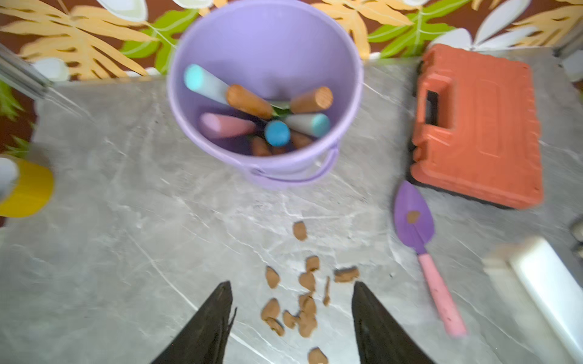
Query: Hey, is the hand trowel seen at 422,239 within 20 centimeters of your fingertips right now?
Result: No.
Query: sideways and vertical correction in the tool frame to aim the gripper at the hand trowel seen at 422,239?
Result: 22.0 centimeters to the right and 14.8 centimeters down.
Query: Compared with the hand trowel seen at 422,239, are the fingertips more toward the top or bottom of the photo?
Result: Bottom.
